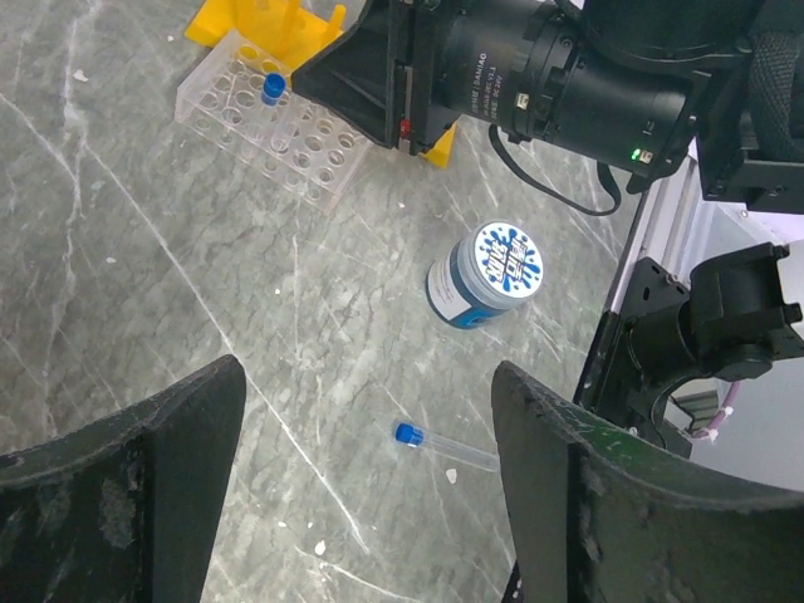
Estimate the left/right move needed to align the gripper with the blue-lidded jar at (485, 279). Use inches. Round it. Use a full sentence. Relative to the jaws, the side-to-side position of the blue-lidded jar at (485, 279) is 3 inches right.
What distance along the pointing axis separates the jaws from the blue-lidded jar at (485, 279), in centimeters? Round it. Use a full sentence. For the fingertips to be even with the blue-lidded jar at (485, 279), the arm must advance 17 centimeters.
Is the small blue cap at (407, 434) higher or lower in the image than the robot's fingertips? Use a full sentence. The small blue cap at (407, 434) is lower in the image.
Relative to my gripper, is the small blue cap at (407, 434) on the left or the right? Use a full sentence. Compared with the jaws, the small blue cap at (407, 434) is off to the right.
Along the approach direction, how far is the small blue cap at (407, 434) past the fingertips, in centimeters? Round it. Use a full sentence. The forward offset of the small blue cap at (407, 434) from the gripper's fingertips along the tool axis is 9 centimeters.
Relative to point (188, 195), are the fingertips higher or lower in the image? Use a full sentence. In the image, the fingertips appear lower than point (188, 195).
